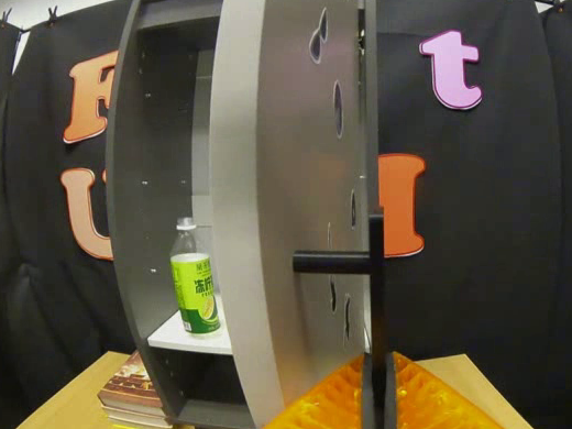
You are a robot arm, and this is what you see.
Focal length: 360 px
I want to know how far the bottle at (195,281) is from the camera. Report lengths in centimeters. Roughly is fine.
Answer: The range from the camera to the bottle at (195,281) is 51 centimeters.
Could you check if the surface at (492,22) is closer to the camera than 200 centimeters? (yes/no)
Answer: yes
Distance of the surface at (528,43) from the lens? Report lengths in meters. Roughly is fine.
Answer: The surface at (528,43) has a depth from the camera of 0.77 meters.
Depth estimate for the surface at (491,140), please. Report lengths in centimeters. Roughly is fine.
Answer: The surface at (491,140) sits 82 centimeters from the camera.
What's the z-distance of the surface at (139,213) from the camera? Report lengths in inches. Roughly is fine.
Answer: The distance between the lens and the surface at (139,213) is 21 inches.
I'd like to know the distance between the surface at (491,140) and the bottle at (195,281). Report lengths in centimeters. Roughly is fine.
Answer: The segment joining the surface at (491,140) and the bottle at (195,281) has a length of 83 centimeters.
